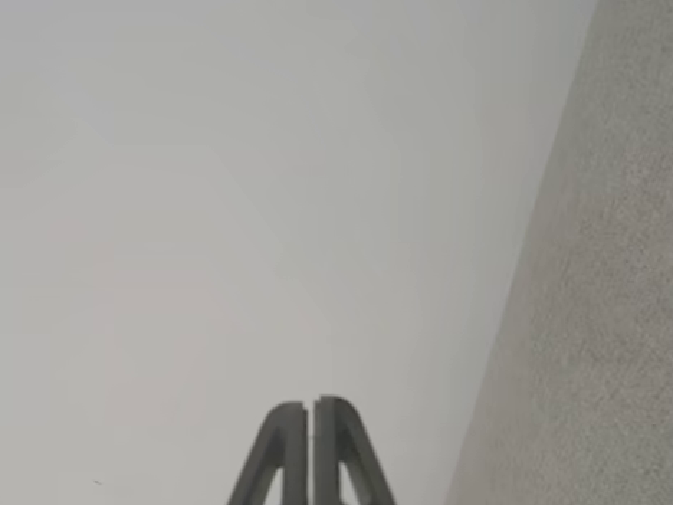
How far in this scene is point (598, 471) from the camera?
0.276 m

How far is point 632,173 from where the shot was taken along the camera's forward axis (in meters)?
0.284

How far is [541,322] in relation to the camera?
35.7 centimetres

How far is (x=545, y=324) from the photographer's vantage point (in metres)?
0.349

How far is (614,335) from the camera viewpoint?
279 millimetres

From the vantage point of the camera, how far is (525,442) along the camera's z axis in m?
0.355

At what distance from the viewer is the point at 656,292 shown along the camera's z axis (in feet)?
0.835

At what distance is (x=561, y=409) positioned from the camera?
31.8cm

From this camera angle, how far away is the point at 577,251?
32.7 centimetres

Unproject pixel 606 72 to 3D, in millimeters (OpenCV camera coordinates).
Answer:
(119, -79, 326)
